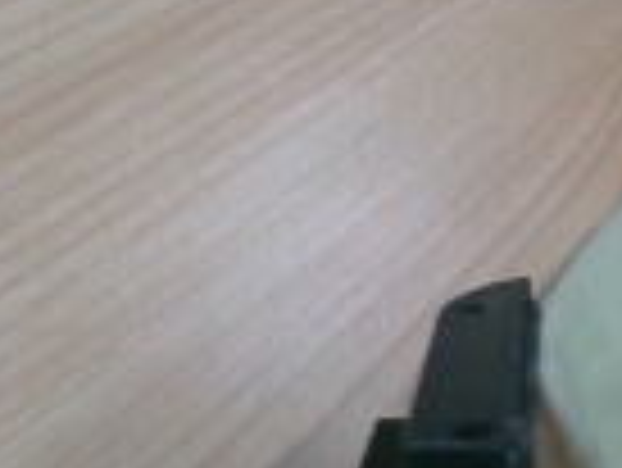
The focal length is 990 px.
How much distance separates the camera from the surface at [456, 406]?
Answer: 8.1cm.
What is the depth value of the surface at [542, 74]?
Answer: 18.9cm.
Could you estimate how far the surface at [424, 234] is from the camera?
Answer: 16.4cm.
